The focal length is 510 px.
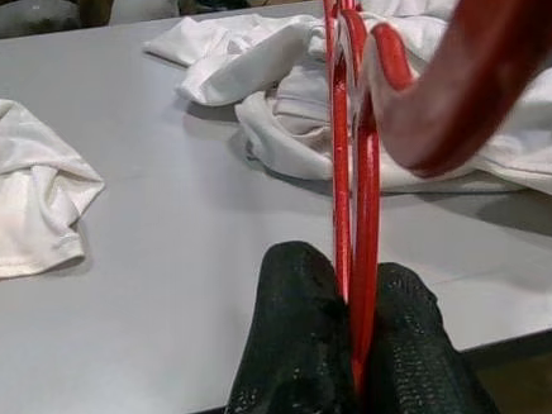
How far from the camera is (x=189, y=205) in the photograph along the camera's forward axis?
32.4 centimetres

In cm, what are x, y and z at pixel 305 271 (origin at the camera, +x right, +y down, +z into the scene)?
(0.5, 1.0, 7.8)

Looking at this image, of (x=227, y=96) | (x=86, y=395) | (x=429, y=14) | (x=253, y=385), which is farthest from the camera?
(x=429, y=14)

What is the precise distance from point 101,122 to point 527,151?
0.337 metres

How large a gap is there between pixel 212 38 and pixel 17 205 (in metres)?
0.327

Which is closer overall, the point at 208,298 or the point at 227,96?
the point at 208,298

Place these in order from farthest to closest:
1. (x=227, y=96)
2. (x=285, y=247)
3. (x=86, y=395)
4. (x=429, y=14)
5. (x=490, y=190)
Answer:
1. (x=429, y=14)
2. (x=227, y=96)
3. (x=490, y=190)
4. (x=86, y=395)
5. (x=285, y=247)

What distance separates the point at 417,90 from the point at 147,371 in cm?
19.5

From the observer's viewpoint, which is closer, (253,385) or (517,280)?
(253,385)

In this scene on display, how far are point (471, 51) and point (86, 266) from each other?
269 millimetres

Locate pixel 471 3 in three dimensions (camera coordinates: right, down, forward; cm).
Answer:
(1.7, -1.8, 4.4)

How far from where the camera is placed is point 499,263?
0.254m

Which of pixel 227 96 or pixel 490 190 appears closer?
pixel 490 190

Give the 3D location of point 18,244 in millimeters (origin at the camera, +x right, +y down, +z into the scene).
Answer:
(-143, 22, 290)

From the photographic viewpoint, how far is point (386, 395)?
59mm

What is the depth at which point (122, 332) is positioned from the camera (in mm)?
238

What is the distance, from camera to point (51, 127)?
446 millimetres

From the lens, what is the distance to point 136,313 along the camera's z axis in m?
0.248

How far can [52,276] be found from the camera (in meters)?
0.276

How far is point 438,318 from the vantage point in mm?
71

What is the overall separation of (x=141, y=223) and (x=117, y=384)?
0.119 meters

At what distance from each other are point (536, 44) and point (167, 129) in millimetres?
397

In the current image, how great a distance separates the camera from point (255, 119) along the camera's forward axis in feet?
1.114
